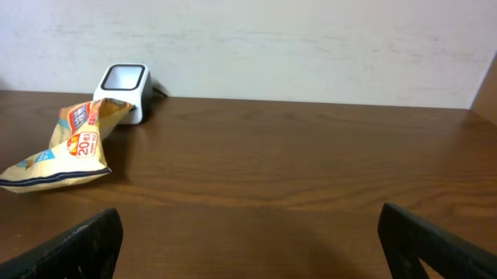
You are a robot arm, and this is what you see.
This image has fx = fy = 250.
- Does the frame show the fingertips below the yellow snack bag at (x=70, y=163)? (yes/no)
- Yes.
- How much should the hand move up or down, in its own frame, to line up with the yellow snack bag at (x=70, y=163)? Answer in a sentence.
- Shift 8.2 centimeters down.
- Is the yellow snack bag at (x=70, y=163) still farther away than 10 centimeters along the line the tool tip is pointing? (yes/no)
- Yes.
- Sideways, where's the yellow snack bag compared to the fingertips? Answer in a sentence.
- It comes to 21.4 centimeters left.
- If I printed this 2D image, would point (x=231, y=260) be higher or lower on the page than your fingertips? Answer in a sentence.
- In the 2D image, point (x=231, y=260) appears lower than the fingertips.
